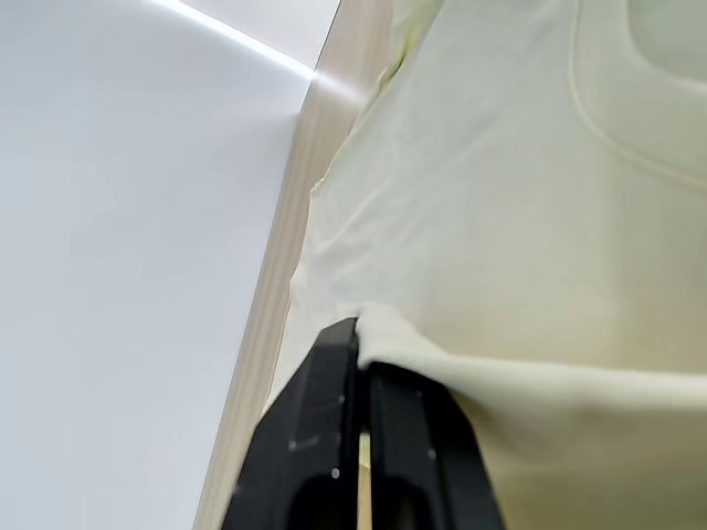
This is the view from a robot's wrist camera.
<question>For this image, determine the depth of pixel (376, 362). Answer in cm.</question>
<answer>6.7</answer>
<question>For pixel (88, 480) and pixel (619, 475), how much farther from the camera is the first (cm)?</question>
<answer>41.6</answer>
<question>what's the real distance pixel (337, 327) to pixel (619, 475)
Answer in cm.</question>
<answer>7.9</answer>
